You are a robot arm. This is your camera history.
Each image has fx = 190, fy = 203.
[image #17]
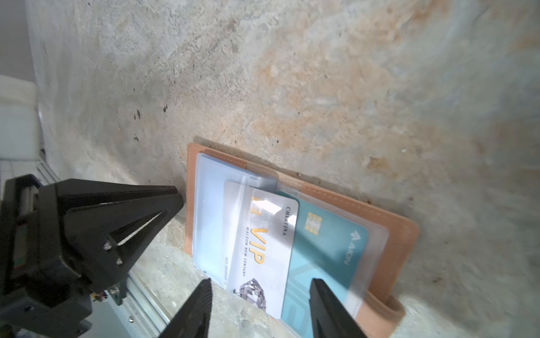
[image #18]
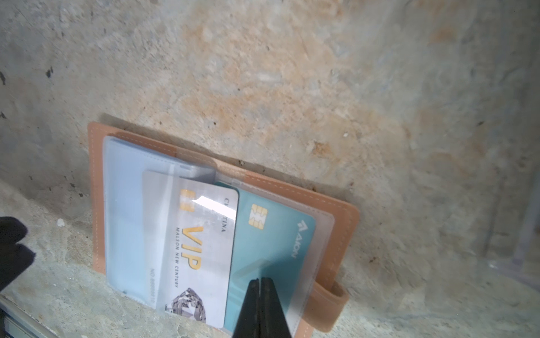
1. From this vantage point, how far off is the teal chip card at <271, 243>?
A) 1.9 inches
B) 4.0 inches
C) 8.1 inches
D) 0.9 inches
B
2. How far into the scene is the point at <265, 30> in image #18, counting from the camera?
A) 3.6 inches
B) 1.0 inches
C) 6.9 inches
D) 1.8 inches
A
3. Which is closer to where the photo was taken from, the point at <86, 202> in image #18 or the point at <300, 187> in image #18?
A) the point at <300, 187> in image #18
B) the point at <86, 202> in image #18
A
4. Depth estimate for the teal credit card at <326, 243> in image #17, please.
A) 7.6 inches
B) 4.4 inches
B
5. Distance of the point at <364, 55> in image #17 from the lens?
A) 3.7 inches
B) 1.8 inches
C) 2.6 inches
A
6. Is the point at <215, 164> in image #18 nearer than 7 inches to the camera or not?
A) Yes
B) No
A
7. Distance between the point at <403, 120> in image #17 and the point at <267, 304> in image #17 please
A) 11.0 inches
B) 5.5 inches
B
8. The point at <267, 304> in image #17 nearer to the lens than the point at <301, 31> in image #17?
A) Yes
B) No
B
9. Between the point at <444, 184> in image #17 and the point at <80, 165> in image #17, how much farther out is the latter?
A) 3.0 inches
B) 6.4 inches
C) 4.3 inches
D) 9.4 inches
D
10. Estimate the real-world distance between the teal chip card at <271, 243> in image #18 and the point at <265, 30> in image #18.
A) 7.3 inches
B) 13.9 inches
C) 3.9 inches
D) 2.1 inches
C
